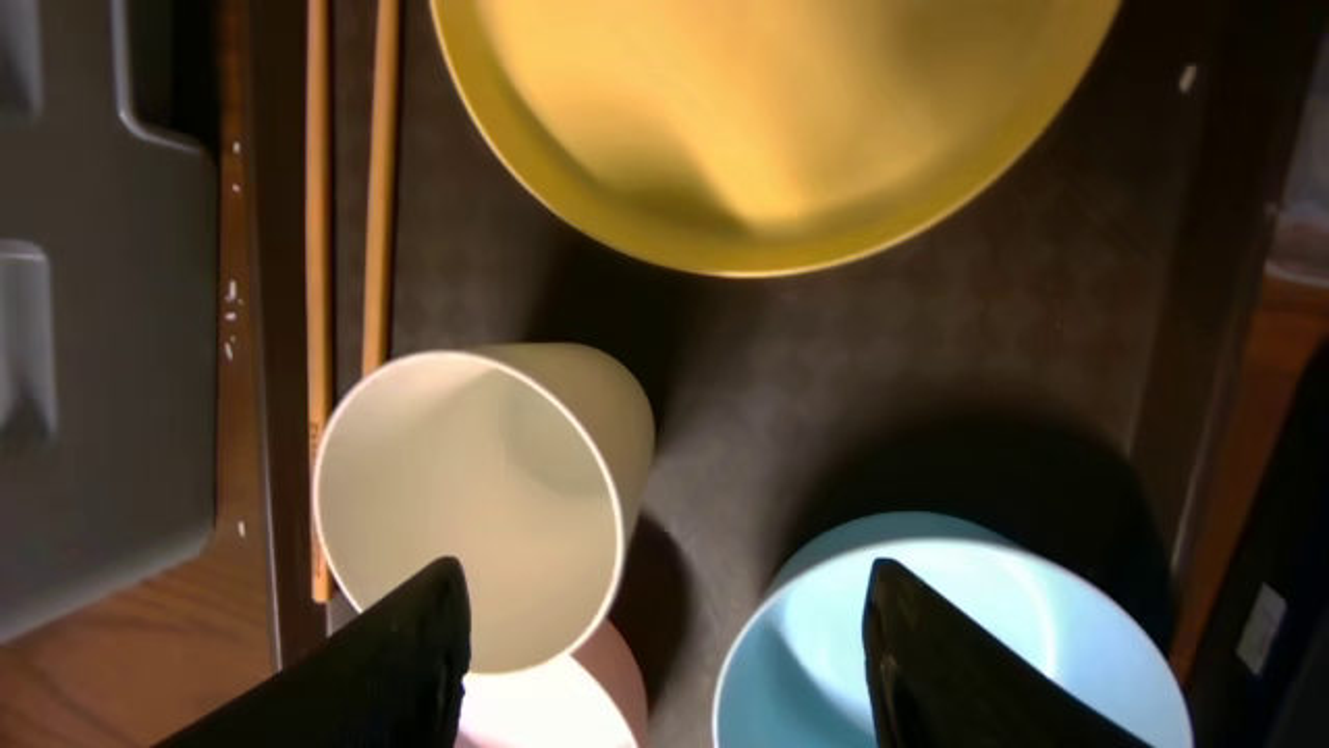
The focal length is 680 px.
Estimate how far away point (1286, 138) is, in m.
0.18
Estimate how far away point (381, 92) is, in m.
0.22
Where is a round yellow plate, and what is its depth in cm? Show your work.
Pixel: (750, 136)
Opposite edges: (486, 138), (1035, 138)
Size in the image = 1035 - 486 = 549 px
Actual size: about 15.3 cm
Depth = focal length * actual size / size in the image = 680 * 15.3 / 549 = 19.0 cm
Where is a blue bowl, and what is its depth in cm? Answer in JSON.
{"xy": [792, 695], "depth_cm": 22.3}
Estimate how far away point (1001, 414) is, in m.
0.20
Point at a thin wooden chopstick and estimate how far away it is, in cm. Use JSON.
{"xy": [316, 65], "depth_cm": 22.5}
